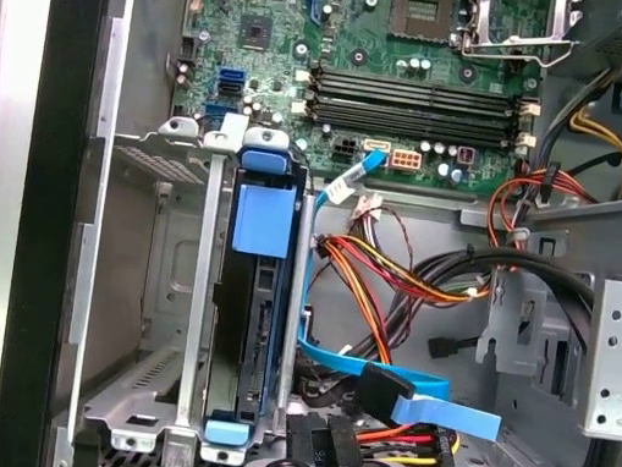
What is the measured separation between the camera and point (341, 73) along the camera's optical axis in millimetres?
331

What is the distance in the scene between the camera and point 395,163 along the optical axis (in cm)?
32.9

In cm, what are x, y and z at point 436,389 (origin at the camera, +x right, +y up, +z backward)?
(4.3, -5.3, -16.4)

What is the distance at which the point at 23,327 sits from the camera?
0.167m

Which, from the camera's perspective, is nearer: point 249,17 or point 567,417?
point 567,417

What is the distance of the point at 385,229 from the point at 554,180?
0.110m

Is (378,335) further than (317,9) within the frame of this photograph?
No

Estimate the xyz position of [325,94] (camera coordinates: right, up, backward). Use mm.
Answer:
(10, 94, -331)

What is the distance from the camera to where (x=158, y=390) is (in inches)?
9.03

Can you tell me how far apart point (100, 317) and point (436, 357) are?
0.229 meters

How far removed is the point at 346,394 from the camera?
27.2cm

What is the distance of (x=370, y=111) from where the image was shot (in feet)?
1.085

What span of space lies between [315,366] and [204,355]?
0.102 meters

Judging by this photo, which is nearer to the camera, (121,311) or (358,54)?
(121,311)

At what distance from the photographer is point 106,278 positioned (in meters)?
0.252

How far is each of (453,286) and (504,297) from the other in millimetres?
44

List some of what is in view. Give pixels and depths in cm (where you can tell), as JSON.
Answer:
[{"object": "blue flat cable", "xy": [429, 384]}, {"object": "disk", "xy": [249, 329], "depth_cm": 19.2}, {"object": "blue handle", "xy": [264, 218], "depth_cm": 18.9}]

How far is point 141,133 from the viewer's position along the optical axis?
28.1 cm
